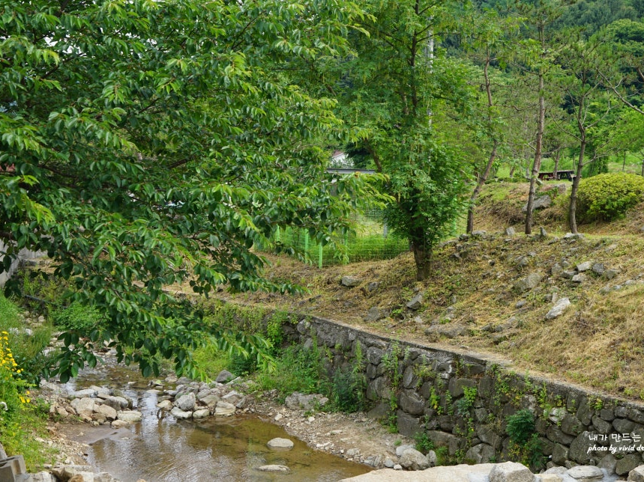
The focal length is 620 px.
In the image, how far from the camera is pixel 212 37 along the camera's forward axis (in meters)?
5.67

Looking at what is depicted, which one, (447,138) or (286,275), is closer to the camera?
(447,138)

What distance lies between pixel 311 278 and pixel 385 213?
3369 millimetres

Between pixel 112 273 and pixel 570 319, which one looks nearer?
pixel 112 273

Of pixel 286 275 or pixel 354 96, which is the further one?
pixel 286 275

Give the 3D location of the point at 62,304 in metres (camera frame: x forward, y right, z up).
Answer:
(16.97, -7.03, -1.74)

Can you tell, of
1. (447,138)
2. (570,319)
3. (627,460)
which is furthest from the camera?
(447,138)

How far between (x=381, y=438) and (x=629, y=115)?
2047cm

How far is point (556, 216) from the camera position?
15.3m

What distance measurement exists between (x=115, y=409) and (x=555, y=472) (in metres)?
7.89

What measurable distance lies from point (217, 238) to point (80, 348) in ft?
5.10

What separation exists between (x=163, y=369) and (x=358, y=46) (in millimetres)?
8339

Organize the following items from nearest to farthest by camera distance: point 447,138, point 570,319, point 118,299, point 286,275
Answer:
point 118,299
point 570,319
point 447,138
point 286,275

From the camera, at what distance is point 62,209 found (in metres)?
4.34

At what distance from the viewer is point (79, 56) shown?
5296 millimetres

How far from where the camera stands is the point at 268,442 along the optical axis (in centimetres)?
987

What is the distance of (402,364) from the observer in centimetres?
979

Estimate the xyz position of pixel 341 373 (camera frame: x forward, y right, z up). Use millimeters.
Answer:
(11333, 354, -2404)

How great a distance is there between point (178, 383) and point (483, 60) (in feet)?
31.4

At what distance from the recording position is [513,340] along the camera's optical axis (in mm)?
8866

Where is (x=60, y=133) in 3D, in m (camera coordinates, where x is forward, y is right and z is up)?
(4.55, -1.90, 0.78)

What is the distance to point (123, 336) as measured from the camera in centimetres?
469

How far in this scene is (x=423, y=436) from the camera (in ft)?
29.5
